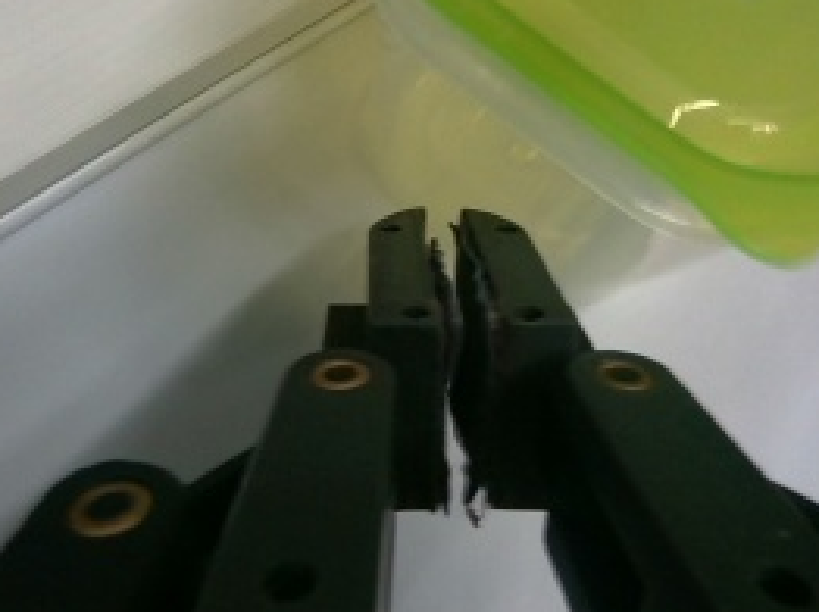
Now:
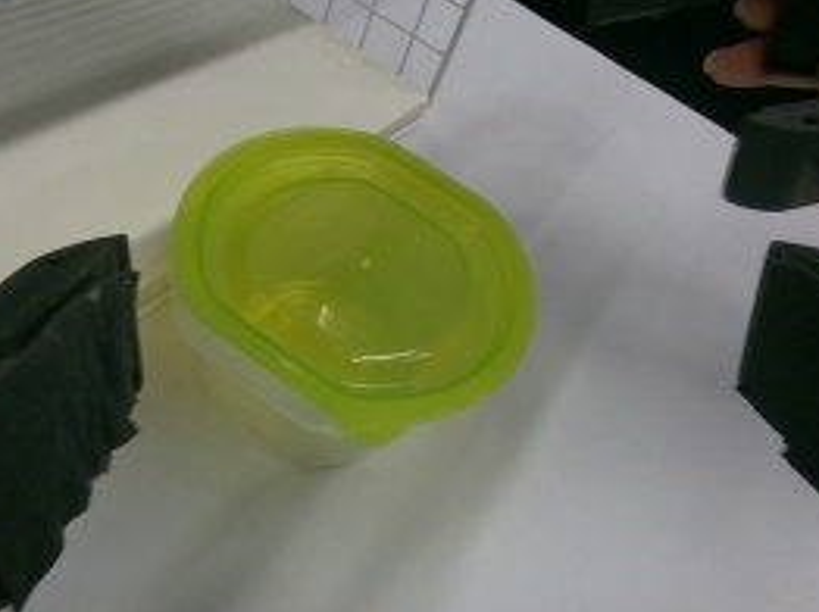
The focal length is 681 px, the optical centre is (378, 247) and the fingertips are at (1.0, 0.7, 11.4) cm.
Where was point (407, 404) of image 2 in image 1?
out of view
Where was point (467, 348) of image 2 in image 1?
out of view
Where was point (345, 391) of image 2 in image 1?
[711, 160]
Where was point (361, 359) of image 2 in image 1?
[687, 114]
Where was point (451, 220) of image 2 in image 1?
out of view
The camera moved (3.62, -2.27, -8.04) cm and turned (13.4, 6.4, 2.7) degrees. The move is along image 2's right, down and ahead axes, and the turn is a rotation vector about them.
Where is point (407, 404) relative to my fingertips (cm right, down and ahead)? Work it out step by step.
Match in image 1: out of view, so can't triangulate
Depth by eye ≈ 16.4 cm
Right of the camera = (x - centre x) · depth / focal length = (407 - 378) · 16.4 / 681 = 0.7 cm
Down from the camera = (y - centre y) · depth / focal length = (404 - 247) · 16.4 / 681 = 3.8 cm
Offset = (right, down, depth) - fingertips = (0.7, 3.8, 16.4) - (1.0, 0.7, 11.4) = (-0.3, 3.1, 5.0) cm
Between the fingers? no
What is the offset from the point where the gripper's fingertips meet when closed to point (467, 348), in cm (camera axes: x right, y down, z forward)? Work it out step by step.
Match in image 1: out of view, so can't triangulate
Depth by eye ≈ 18.8 cm
Right of the camera = (x - centre x) · depth / focal length = (467 - 378) · 18.8 / 681 = 2.5 cm
Down from the camera = (y - centre y) · depth / focal length = (348 - 247) · 18.8 / 681 = 2.8 cm
Offset = (right, down, depth) - fingertips = (2.5, 2.8, 18.8) - (1.0, 0.7, 11.4) = (1.5, 2.1, 7.4) cm
Between the fingers? no
